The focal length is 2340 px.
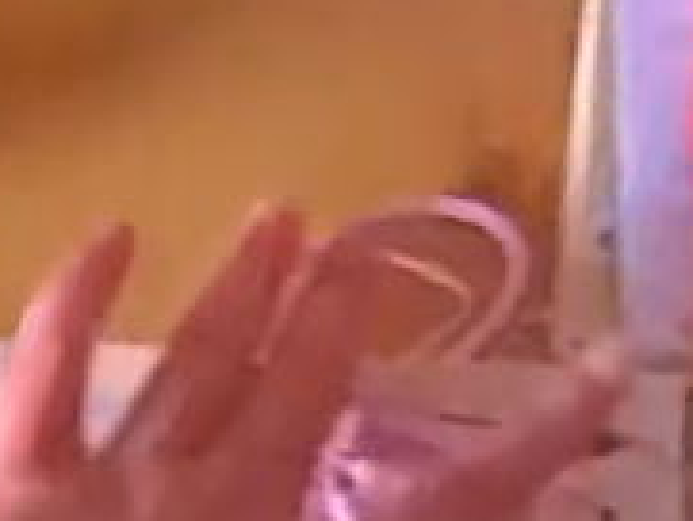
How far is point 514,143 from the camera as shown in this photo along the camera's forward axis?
0.56 meters

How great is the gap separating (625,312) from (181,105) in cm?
12.5

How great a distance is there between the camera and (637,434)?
484 mm

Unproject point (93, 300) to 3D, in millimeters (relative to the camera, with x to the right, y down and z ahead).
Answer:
(-47, 7, 446)

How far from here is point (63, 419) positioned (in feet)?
1.43

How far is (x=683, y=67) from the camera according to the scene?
52.0 cm

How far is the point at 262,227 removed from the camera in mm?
471

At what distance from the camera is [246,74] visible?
0.58 metres

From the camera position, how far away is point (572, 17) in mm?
570

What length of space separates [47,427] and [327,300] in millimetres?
64

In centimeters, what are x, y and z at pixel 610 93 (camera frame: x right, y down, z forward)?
(6.1, -3.9, 54.0)

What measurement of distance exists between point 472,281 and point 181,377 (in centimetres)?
10.9

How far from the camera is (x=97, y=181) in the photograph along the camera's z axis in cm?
56.1

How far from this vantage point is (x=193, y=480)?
1.387 ft

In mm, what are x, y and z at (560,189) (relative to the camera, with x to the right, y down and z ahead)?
(50, -17, 548)
